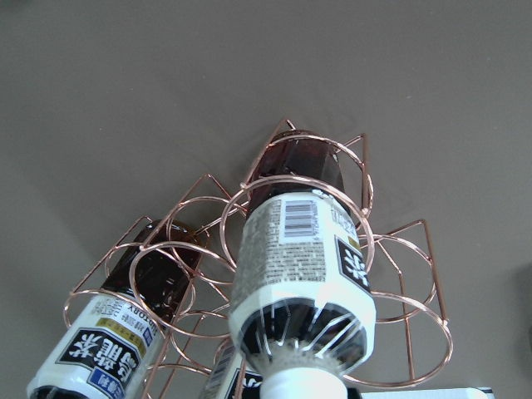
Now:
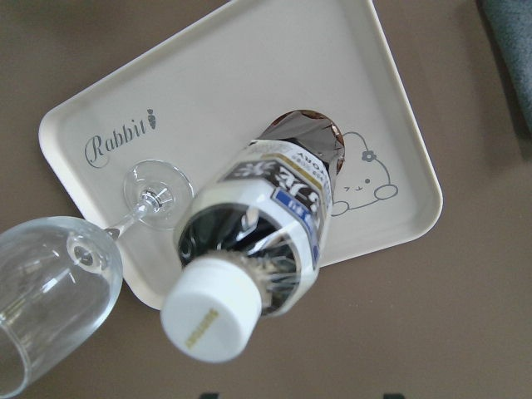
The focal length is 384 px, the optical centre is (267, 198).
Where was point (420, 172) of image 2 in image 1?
out of view
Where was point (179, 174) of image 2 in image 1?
out of view
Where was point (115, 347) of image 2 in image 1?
out of view
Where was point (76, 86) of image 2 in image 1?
out of view
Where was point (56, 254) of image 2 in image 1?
out of view
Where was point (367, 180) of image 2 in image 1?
out of view
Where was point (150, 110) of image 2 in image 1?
out of view
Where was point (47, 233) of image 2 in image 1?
out of view
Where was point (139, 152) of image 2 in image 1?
out of view
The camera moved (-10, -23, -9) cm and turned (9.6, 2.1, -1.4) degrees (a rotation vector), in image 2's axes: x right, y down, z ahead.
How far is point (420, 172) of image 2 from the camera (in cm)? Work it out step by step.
Match in image 1: out of view, so can't triangulate
Depth by eye ~ 29.9 cm
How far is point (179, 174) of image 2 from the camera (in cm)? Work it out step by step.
Match in image 1: out of view, so can't triangulate
Depth by eye ~ 34.5 cm
